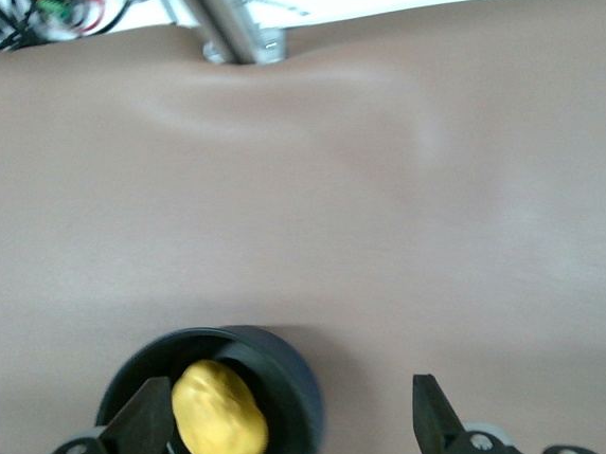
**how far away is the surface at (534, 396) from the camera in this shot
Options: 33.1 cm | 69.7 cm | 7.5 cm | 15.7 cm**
33.1 cm

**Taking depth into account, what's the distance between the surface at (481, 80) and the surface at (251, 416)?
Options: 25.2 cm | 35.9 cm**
35.9 cm

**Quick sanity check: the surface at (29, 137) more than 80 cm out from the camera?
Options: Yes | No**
No

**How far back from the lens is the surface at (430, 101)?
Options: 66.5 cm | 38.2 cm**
38.2 cm

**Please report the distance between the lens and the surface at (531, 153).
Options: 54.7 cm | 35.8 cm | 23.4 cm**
35.8 cm

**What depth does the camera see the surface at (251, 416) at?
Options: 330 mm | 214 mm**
330 mm

